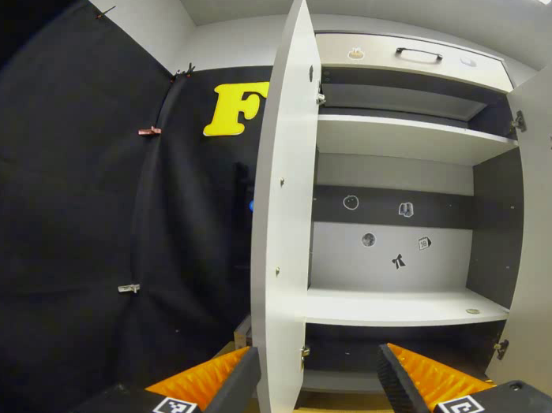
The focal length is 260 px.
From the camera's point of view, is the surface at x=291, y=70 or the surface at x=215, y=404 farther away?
the surface at x=291, y=70
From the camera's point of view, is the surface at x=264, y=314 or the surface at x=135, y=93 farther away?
the surface at x=135, y=93
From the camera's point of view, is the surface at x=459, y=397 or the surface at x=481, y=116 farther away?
the surface at x=481, y=116
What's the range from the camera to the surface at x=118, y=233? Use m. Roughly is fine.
0.78 metres
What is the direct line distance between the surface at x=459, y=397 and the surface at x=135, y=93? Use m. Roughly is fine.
1.20 metres
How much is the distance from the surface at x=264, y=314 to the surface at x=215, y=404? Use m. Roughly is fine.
0.13 metres
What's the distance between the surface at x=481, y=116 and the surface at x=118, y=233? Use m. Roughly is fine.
1.27 metres
